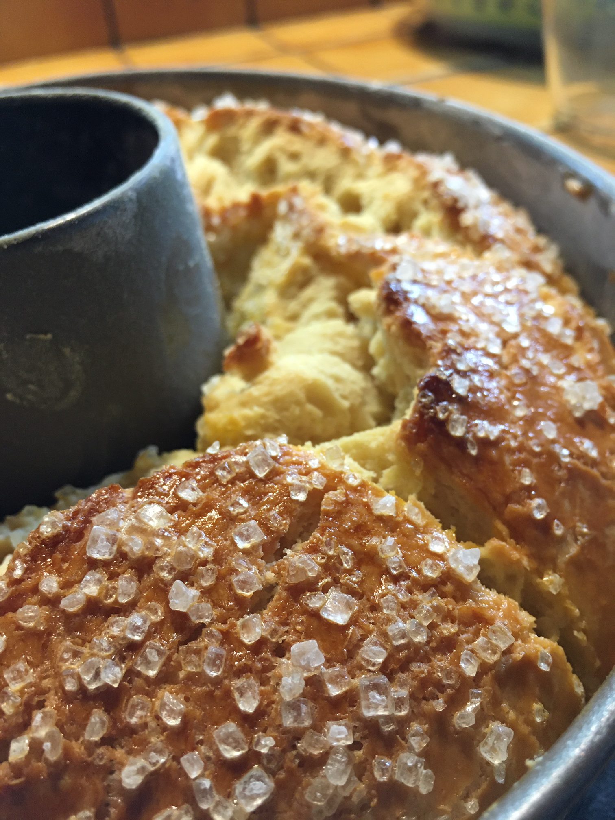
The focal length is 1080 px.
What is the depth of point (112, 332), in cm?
35.0
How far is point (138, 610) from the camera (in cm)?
31.9
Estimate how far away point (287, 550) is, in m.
0.327
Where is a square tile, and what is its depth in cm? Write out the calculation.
Position in the image: (201, 50)
Edges: (127, 55), (273, 46)
Size in the image = √((273 − 127)² + (55 − 46)²) = 146 px
True size ≈ 9.0 cm
Distance = focal length × true size ÷ size in the image = 1080 × 9.0 ÷ 146 = 66.6 cm
